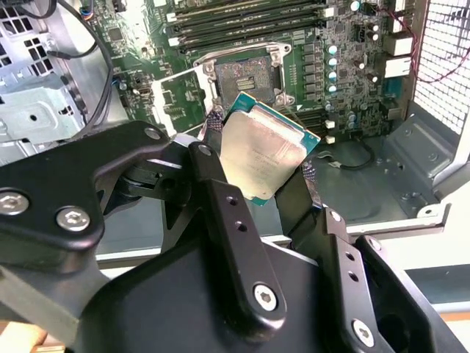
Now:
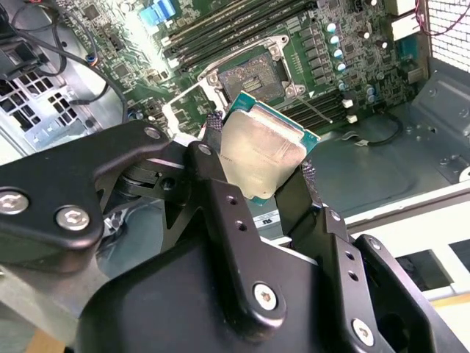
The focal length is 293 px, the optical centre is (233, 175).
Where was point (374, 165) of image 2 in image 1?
[344, 187]
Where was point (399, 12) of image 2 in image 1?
[395, 53]
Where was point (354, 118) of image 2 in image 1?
[332, 139]
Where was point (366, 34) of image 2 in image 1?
[362, 65]
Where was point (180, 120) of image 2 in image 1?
[165, 101]
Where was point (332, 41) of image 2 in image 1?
[330, 62]
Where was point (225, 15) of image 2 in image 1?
[236, 8]
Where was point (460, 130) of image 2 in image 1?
[426, 172]
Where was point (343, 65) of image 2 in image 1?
[334, 88]
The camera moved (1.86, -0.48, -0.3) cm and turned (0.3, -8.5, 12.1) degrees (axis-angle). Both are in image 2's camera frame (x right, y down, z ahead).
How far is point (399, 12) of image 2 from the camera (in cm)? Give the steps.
Match in image 1: (395, 53)
Lens distortion: small
Without the rotation = (395, 53) rotated by (-0.3, 8.5, -12.1) degrees = (423, 5)
Shift in x = 423 - 399 = 24 px
Pixels from centre = 423 - 233 = 190 px
Depth = (focal length · move right - pixels from centre · move ahead) / shift = (293 · 1.86 - 190 · (-0.3)) / 24 = (544.98 - (-57)) / 24 = 601.98 / 24 = 25.1 cm
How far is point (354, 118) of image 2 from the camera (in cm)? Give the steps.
Match in image 1: (332, 139)
Lens distortion: small
Without the rotation = (332, 139) rotated by (-0.3, 8.5, -12.1) degrees = (372, 112)
Shift in x = 372 - 354 = 18 px
Pixels from centre = 372 - 233 = 139 px
Depth = (focal length · move right - pixels from centre · move ahead) / shift = (293 · 1.86 - 139 · (-0.3)) / 18 = (544.98 - (-41.7)) / 18 = 586.68 / 18 = 32.6 cm
